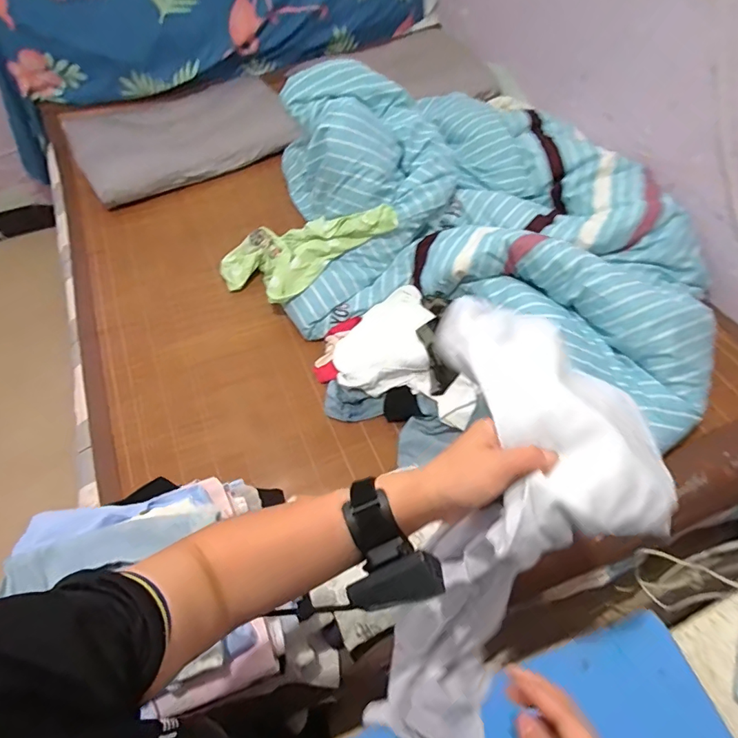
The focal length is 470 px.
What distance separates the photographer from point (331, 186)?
1.161 meters

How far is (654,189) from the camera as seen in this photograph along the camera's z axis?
115.3 cm

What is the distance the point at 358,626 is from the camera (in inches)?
30.28

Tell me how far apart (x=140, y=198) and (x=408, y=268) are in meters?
0.914

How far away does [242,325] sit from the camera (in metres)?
1.223

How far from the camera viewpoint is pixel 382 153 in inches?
46.21

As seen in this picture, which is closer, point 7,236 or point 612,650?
point 612,650

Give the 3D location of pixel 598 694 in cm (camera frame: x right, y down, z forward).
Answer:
(26.5, 37.6, 53.8)

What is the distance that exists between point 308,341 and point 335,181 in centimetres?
39.9

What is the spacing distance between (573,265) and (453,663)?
2.787ft

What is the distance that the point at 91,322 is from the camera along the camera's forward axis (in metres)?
1.193

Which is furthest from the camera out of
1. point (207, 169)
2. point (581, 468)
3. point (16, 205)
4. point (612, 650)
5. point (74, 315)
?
point (16, 205)

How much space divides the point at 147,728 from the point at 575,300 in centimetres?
106.2

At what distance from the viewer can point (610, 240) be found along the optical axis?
1142 mm

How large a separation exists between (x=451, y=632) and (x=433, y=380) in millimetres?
604

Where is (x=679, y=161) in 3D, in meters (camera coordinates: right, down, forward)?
(0.764, -0.511, 1.144)

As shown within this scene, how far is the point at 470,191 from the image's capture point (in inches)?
48.74

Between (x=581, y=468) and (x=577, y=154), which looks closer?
(x=581, y=468)

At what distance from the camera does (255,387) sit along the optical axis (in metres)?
1.097

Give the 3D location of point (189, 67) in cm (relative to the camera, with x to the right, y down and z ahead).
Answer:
(-64.7, -108.7, 168.7)

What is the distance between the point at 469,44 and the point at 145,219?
4.662 ft

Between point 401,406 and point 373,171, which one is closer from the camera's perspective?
point 401,406

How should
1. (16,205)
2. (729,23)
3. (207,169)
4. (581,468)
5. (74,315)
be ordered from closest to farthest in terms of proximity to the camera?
(581,468) → (729,23) → (74,315) → (207,169) → (16,205)
